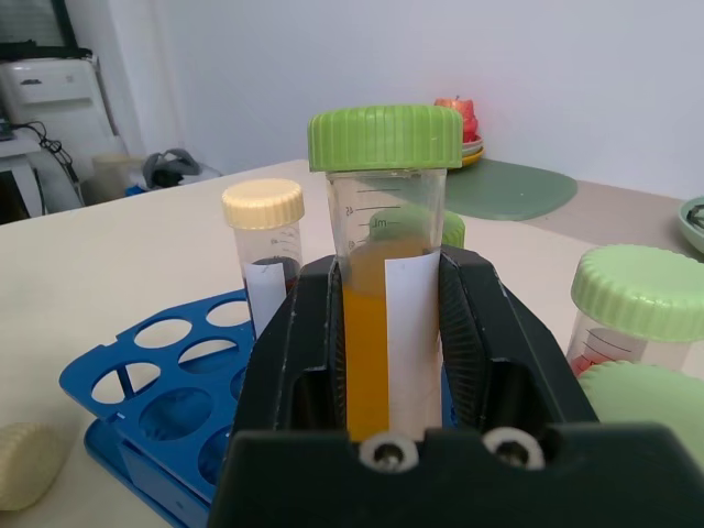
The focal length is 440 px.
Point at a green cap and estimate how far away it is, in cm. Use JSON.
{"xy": [402, 136], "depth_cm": 7.6}
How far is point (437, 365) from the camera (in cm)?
10.0
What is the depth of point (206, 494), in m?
0.13
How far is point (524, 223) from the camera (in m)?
0.44
